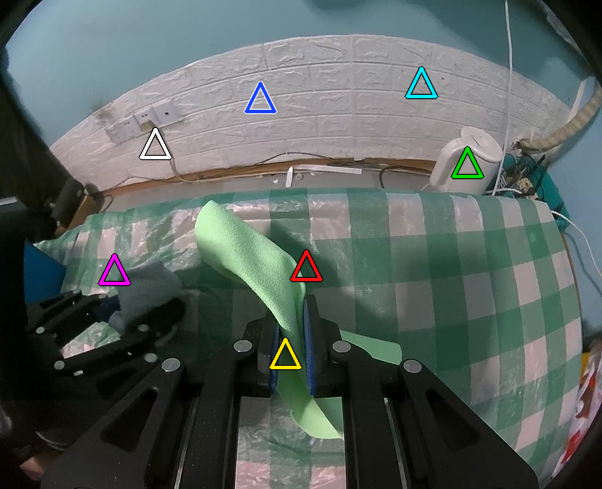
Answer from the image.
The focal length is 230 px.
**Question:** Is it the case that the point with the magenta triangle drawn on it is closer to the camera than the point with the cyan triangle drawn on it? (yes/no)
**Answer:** yes

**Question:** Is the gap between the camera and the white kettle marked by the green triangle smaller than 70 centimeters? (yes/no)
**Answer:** yes

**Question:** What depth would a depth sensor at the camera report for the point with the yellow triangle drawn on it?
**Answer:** about 10.1 centimeters

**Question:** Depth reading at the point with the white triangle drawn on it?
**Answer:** about 63.9 centimeters

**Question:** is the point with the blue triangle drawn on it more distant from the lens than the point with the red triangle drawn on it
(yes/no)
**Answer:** yes

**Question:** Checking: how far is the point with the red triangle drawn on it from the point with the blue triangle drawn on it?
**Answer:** about 52.4 centimeters

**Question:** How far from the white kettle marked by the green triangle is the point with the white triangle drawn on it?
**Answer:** about 89.9 centimeters

